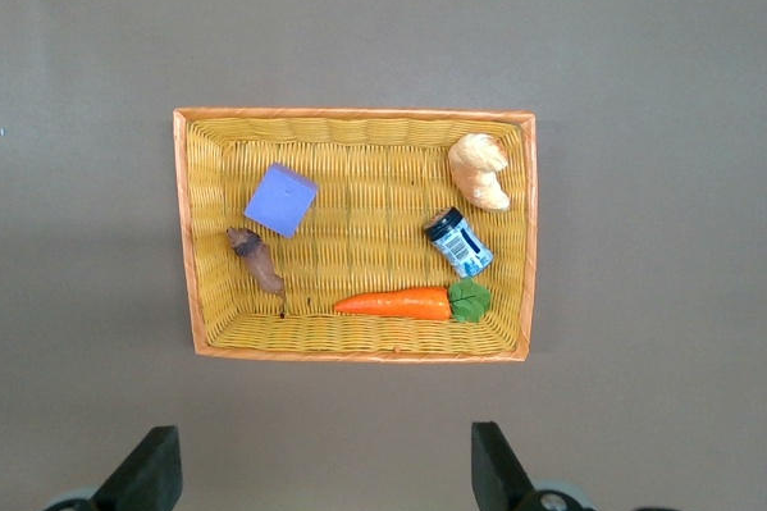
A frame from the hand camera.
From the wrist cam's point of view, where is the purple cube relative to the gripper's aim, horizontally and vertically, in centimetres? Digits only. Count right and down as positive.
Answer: [-7.1, -7.0]
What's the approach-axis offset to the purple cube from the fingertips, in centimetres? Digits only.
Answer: 39.5
